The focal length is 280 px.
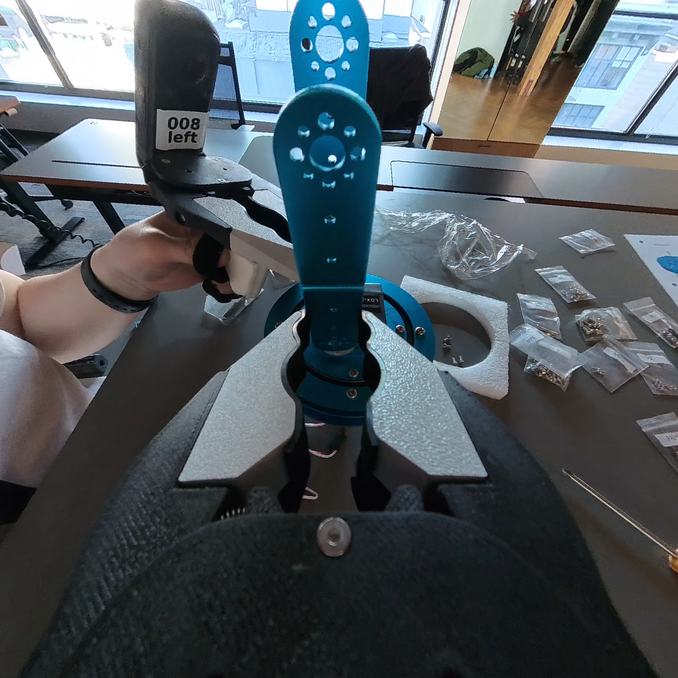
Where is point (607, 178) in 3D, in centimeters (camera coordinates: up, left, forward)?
(30.1, -50.3, 53.4)

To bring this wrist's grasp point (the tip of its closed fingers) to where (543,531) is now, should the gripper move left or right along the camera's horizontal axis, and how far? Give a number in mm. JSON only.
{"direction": "right", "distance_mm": 41}

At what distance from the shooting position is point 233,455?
68 millimetres

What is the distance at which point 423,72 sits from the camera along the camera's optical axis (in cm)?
208.1

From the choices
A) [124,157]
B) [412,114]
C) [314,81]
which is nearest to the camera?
[314,81]

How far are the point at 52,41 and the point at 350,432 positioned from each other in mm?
4590

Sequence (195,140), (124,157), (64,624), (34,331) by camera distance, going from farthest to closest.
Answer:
(124,157), (34,331), (195,140), (64,624)

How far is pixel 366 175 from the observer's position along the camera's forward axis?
7.6cm

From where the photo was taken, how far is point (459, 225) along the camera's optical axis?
1.314ft

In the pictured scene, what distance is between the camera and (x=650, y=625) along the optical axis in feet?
0.573

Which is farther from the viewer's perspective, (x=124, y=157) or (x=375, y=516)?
(x=124, y=157)

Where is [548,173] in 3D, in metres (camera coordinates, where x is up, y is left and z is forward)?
(0.310, -0.394, 0.534)

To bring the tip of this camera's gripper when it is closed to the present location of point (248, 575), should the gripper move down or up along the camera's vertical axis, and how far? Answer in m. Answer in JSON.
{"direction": "down", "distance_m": 0.051}

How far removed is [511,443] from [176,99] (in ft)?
0.865

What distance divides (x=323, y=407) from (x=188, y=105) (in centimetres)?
22.2

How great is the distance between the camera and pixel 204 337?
28.3cm

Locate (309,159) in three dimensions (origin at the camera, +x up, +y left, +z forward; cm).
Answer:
(4.6, 0.8, 7.2)

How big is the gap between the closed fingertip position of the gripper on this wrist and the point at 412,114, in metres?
2.795

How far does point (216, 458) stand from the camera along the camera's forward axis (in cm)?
6.7

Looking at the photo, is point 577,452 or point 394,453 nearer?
point 394,453

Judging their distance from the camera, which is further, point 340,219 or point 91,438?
point 91,438

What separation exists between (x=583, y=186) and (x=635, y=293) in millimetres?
282

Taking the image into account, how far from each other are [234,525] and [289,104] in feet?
0.284

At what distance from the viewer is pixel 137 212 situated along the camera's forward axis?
2340mm

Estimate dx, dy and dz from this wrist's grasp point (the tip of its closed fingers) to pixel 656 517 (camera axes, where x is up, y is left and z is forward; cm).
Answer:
(-14.5, -23.5, 5.6)

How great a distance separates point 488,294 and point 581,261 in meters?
0.165

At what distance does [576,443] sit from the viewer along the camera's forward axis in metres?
0.238
